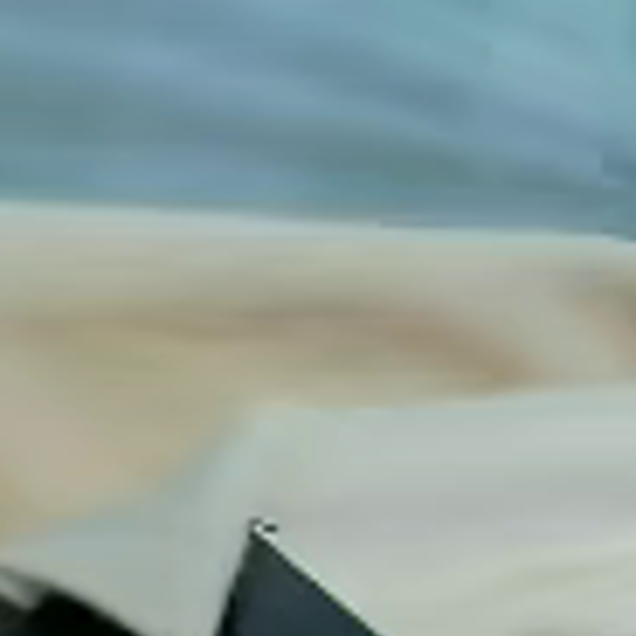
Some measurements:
Input: how far away is the surface at [390, 197] from the surface at [342, 107]
Output: around 1.9 cm
Input: How far off is the surface at [625, 307] from the surface at [127, 120]?
Output: around 11.8 cm
Input: How far does the surface at [342, 107] lie from the point of view of this shot?
Output: around 27.3 cm
Input: I want the one farther from the camera, the surface at [563, 93] or the surface at [127, 120].
Output: the surface at [563, 93]
Input: Depth reading at the surface at [390, 197]?
Output: around 28.3 cm
